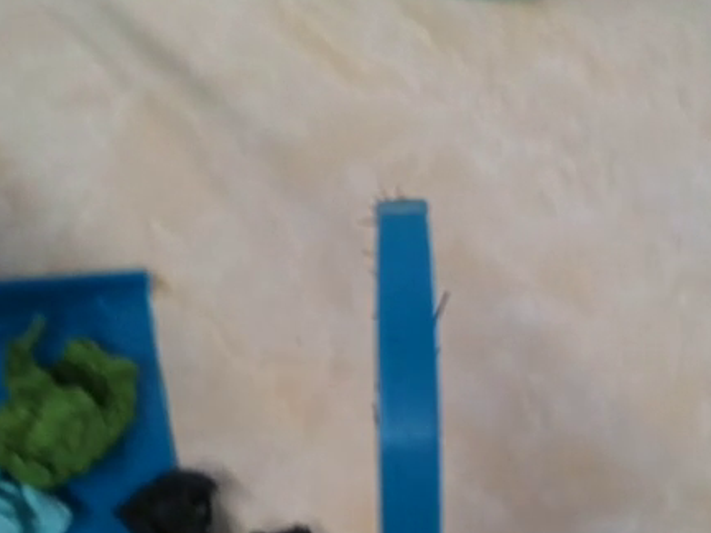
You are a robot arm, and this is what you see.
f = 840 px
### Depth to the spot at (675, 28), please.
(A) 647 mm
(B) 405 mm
B

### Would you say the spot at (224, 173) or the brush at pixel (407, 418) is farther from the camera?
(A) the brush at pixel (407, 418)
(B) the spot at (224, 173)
B

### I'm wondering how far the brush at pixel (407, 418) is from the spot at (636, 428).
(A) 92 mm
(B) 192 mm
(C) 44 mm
B

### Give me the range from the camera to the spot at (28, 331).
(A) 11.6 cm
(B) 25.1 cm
B

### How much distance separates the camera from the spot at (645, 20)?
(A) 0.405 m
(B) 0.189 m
A

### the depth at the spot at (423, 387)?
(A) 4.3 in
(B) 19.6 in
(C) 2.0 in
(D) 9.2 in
A

